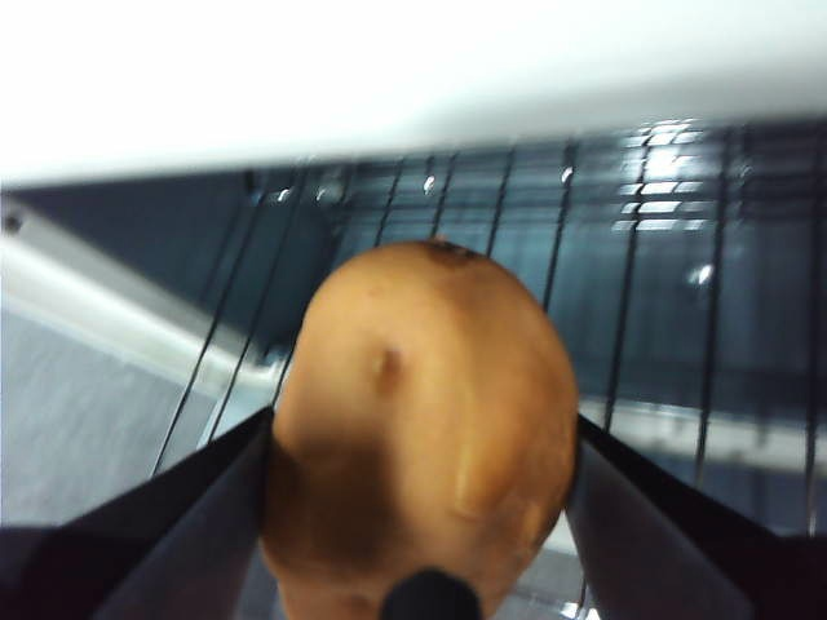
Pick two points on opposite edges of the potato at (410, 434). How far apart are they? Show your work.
Actual size ≈ 5.5 cm
Opposite edges: (273, 421), (574, 451)
Size in pixels = √((574 − 273)² + (451 − 421)²) = 302 px
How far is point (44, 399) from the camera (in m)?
0.40
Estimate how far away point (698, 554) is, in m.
0.08
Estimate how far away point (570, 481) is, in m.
0.12
